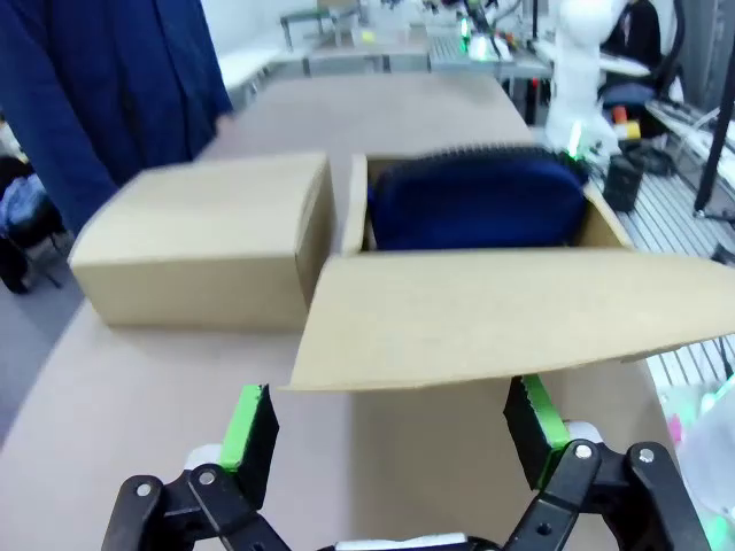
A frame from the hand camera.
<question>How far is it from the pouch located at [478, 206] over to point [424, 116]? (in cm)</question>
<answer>44.7</answer>
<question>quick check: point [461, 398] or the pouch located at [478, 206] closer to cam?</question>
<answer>point [461, 398]</answer>
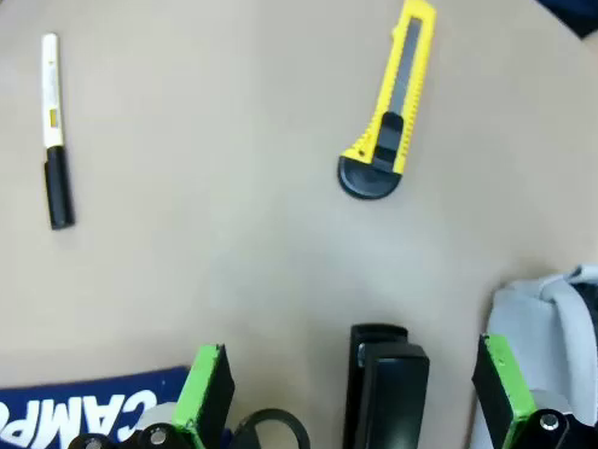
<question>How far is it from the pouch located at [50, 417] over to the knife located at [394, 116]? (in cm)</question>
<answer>26.5</answer>
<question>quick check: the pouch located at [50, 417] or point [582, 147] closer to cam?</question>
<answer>pouch located at [50, 417]</answer>
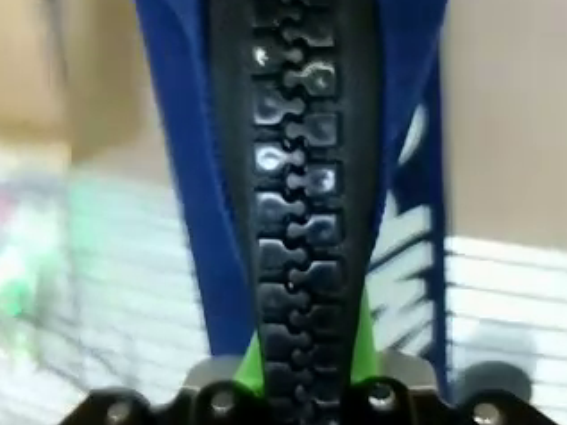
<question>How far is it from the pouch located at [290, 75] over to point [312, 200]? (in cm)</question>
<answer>1.9</answer>
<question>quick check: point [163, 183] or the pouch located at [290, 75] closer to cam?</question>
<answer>pouch located at [290, 75]</answer>
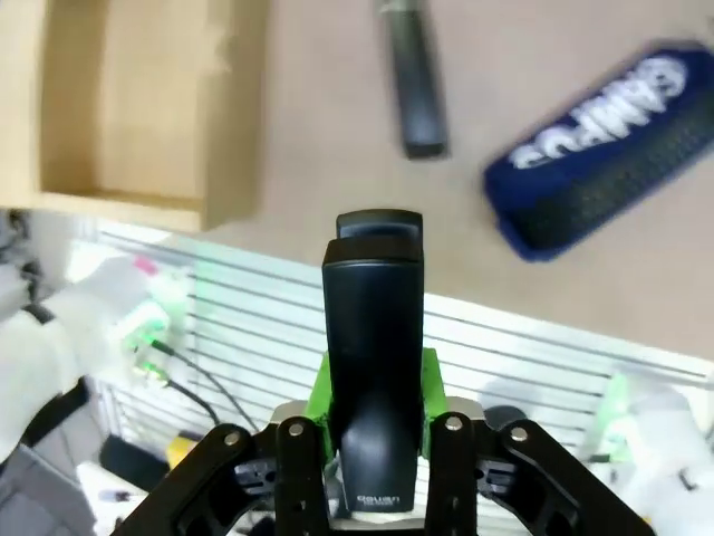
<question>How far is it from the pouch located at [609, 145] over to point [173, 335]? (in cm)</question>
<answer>56.4</answer>
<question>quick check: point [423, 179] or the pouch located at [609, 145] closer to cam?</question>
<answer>pouch located at [609, 145]</answer>
